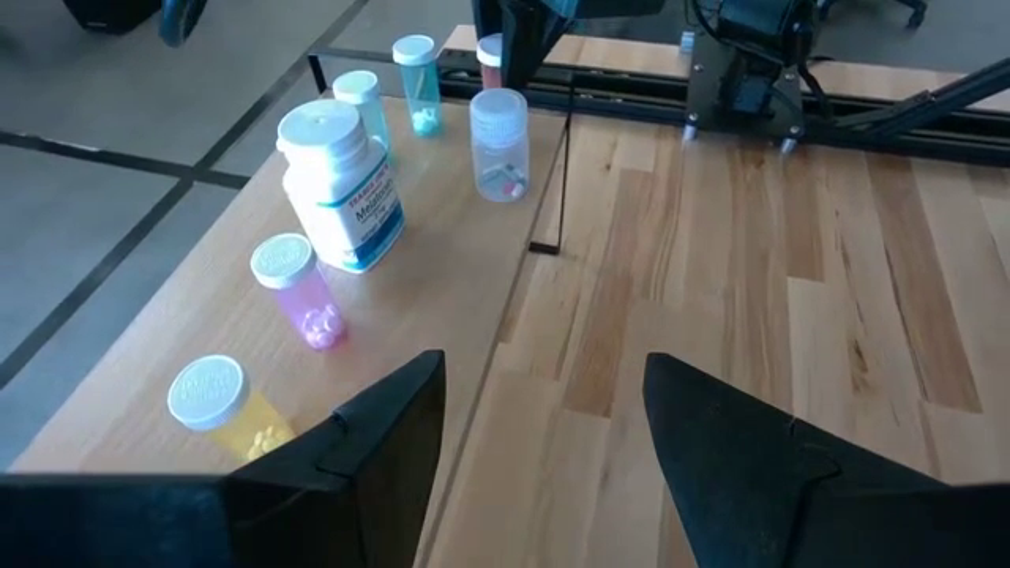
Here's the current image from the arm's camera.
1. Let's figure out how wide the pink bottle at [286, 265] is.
2.1 cm
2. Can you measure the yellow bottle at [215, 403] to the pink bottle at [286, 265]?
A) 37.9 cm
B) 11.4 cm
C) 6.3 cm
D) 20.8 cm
C
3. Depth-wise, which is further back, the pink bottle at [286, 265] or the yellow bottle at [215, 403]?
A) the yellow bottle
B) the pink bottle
B
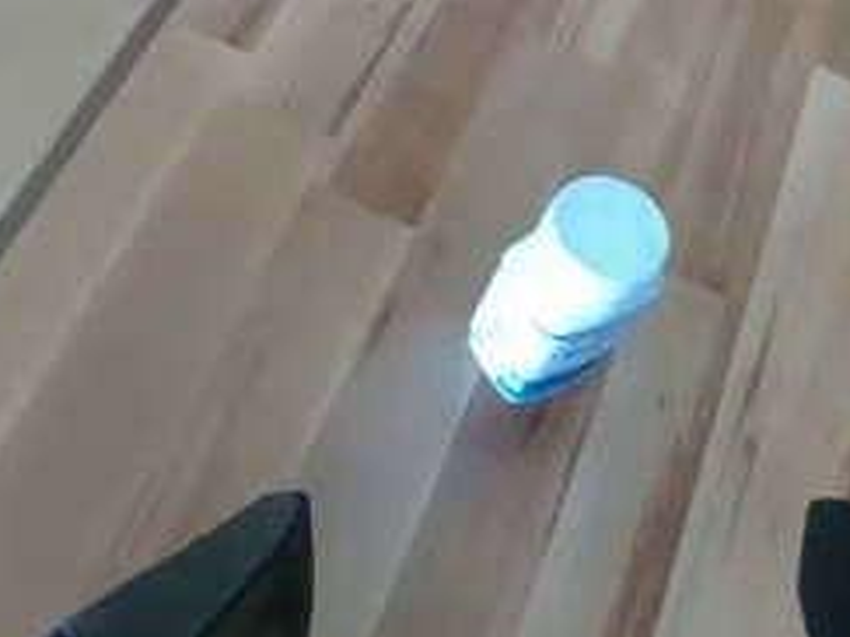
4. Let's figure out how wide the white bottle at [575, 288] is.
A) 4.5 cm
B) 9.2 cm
A
